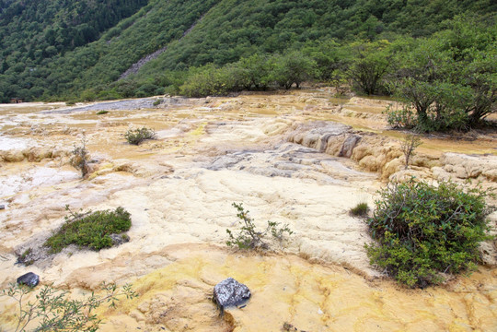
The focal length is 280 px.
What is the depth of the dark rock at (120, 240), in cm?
433.6
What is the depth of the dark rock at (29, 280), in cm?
353.9
